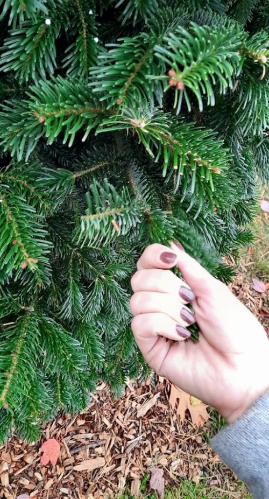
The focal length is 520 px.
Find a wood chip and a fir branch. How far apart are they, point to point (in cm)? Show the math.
Wood chip: pixel (90, 464), depth ~ 94.8 cm
Fir branch: pixel (176, 148), depth ~ 44.7 cm
Gap in the image plane ~ 49.4 cm
Depth gap = 94.8 - 44.7 = 50.1 cm
Total distance = sqrt(gap in the image plane**2 + depth gap**2) = sqrt(49.4**2 + 50.1**2) = 70.4 cm
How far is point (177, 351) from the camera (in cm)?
58.9
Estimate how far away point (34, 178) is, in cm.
52.5
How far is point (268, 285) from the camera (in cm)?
131.4
